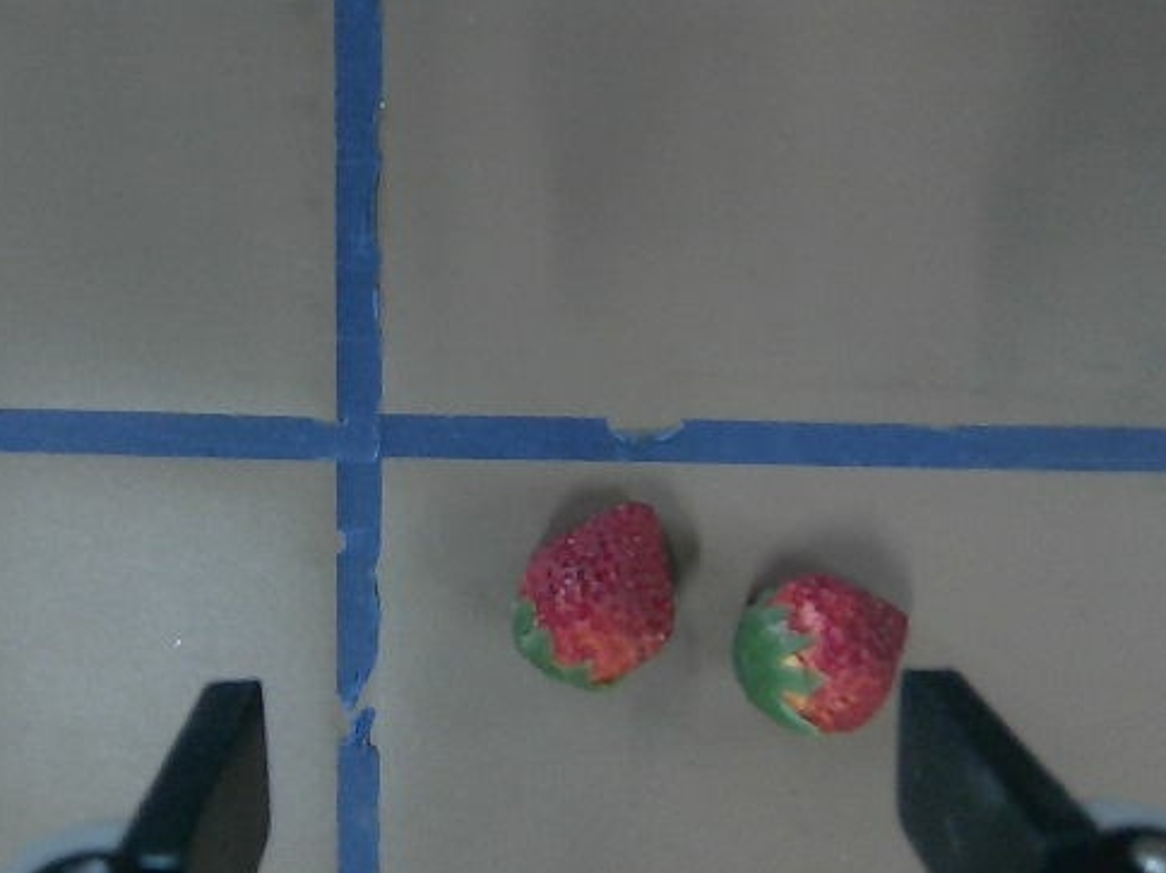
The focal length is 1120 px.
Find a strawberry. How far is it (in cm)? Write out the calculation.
Position in the image: (597, 590)
Opposite edges: (520, 648), (670, 561)
Size in pixels = √((670 - 520)² + (648 - 561)²) = 173 px
Actual size ≈ 3.6 cm
Distance from the camera = focal length × actual size / size in pixels = 1120 × 3.6 / 173 = 23.3 cm
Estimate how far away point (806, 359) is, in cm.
23.8
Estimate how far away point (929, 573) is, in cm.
24.5
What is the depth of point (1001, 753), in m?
0.123
